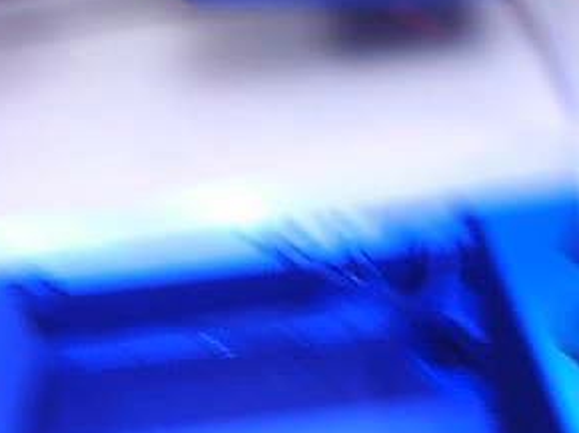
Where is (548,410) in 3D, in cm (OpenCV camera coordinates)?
(18.2, 13.6, 63.0)

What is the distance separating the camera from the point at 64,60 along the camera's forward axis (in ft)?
1.594

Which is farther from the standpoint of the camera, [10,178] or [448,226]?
[448,226]

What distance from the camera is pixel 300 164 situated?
379 mm

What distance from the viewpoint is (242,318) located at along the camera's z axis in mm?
1384

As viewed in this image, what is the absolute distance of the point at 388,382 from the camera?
123.5 centimetres

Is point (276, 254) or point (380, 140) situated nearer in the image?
point (380, 140)

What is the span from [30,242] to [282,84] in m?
0.132

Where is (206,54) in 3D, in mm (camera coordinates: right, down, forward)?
(-42, -82, 462)

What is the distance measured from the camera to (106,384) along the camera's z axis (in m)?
1.348

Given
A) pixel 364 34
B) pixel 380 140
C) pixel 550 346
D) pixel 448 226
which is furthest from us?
pixel 448 226

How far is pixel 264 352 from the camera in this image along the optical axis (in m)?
1.325

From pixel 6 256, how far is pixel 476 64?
22.3cm

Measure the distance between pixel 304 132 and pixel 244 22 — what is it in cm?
11.0

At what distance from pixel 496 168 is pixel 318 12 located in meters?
0.151

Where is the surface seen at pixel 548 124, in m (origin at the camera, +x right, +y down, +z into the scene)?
(0.106, -0.038, 0.365)

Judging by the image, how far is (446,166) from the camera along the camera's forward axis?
0.368m

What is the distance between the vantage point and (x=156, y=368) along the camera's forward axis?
53.06 inches

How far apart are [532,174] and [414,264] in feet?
3.022

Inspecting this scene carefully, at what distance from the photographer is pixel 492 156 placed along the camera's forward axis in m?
0.365

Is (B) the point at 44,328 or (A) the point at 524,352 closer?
(A) the point at 524,352

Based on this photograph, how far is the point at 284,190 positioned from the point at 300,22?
0.417 ft

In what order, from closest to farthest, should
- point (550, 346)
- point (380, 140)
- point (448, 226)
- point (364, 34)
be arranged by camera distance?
point (380, 140)
point (364, 34)
point (550, 346)
point (448, 226)
